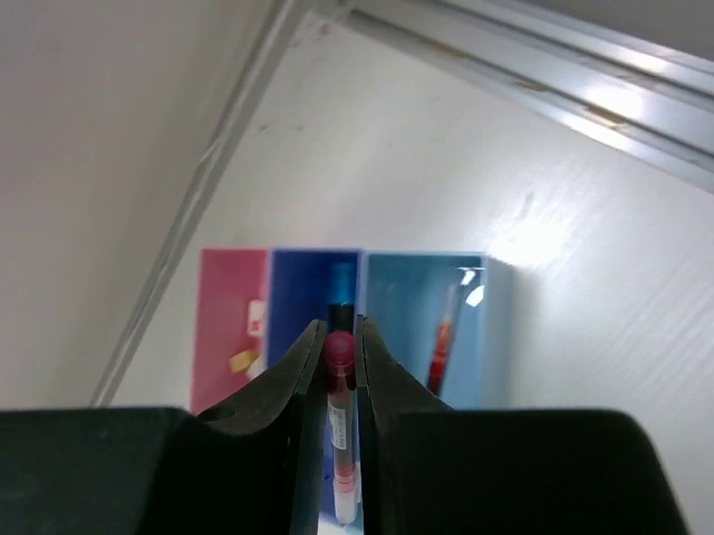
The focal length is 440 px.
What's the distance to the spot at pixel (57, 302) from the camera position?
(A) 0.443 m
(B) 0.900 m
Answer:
A
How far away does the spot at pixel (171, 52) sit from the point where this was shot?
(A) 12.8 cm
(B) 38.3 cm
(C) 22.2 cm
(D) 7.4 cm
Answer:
B
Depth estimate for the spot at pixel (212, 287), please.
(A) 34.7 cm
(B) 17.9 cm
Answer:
A
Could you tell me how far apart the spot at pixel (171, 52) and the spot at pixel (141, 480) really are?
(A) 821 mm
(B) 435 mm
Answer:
B
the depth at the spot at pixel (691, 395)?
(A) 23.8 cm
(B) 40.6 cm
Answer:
A
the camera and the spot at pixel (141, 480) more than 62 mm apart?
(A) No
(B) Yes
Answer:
A
